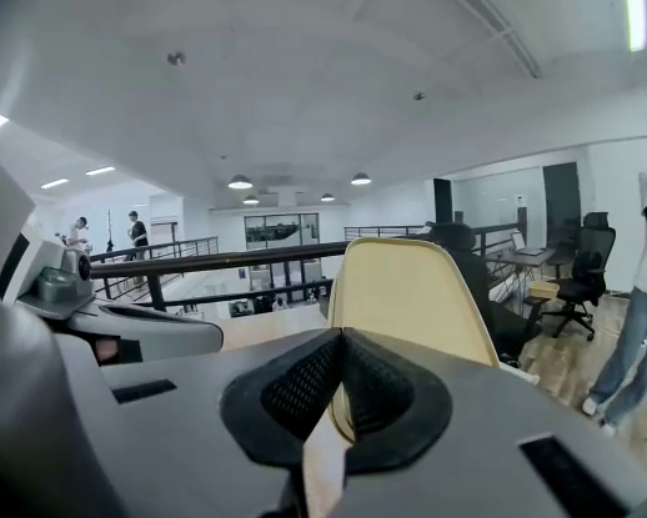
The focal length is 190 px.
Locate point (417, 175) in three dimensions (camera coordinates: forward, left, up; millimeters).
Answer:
(4091, -2359, 2086)

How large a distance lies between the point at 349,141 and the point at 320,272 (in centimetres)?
623.1

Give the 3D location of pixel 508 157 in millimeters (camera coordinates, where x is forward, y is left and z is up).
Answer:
(2014, -3105, 1637)

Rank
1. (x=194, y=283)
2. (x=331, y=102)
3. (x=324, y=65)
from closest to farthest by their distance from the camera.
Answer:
1. (x=324, y=65)
2. (x=331, y=102)
3. (x=194, y=283)

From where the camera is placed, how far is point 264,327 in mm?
728

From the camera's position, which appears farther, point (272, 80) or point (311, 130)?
point (311, 130)

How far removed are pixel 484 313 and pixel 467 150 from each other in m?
3.696

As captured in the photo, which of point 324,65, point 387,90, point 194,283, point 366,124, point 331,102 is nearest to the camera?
point 324,65

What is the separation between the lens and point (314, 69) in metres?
2.103

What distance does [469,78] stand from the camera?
5.700 ft

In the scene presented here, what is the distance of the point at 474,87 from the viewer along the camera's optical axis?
6.327 ft

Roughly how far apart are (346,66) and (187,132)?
3.605 m

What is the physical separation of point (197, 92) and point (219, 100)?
41.6 centimetres

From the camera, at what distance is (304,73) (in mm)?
2177

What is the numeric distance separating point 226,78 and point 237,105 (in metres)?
0.714

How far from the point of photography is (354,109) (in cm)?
311.5

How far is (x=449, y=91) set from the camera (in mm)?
2195

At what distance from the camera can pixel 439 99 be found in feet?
8.052

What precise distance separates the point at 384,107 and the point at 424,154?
4.924 ft

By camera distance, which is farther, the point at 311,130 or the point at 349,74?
the point at 311,130

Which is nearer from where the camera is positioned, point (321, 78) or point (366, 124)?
point (321, 78)

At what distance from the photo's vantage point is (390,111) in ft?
10.096

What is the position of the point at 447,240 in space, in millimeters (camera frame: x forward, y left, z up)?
(813, -612, 82)
